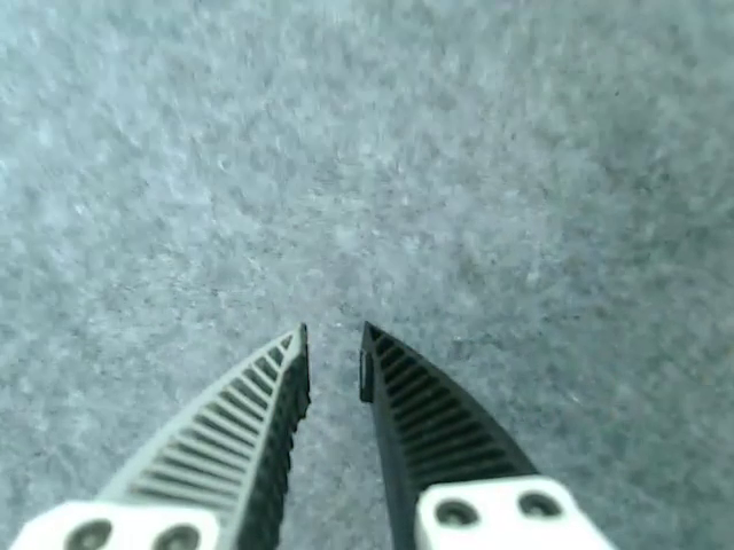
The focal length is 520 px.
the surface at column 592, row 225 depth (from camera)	142mm
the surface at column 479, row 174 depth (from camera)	143mm
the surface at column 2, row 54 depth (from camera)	143mm
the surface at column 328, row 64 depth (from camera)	142mm
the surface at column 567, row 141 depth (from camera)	143mm
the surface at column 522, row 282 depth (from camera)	142mm
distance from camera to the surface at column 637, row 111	144mm
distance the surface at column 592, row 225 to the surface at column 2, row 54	170mm
